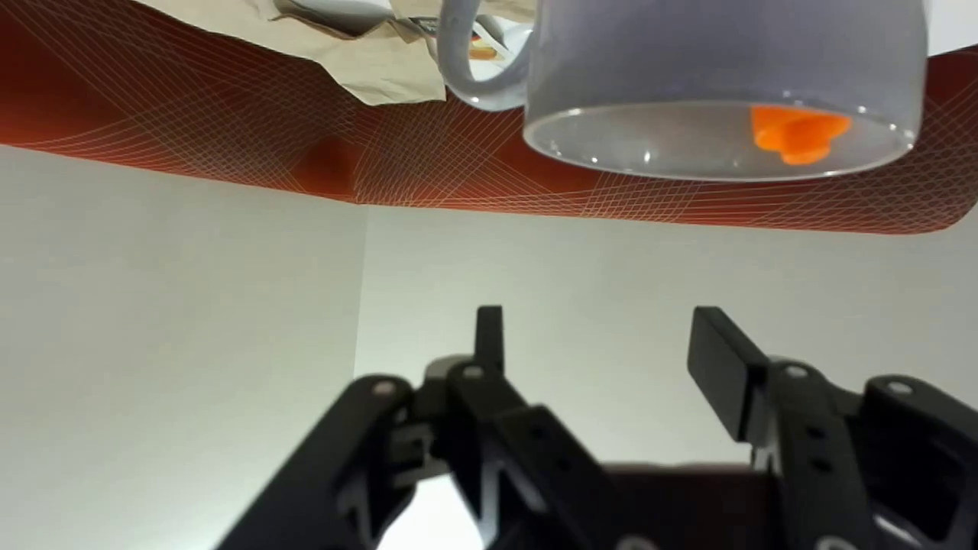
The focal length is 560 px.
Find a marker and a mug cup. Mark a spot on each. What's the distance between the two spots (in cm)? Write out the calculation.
Marker: pixel (798, 136), depth ~ 13.2 cm
Mug cup: pixel (710, 53), depth ~ 11.2 cm
Difference in the image plane ~ 3.1 cm
Depth difference = 13.2 - 11.2 = 2.0 cm
Straight-line distance = sqrt(difference in the image plane**2 + depth difference**2) = sqrt(3.1**2 + 2.0**2) = 3.7 cm
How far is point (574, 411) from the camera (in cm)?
147.0
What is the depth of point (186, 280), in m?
1.303
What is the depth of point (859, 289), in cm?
113.3
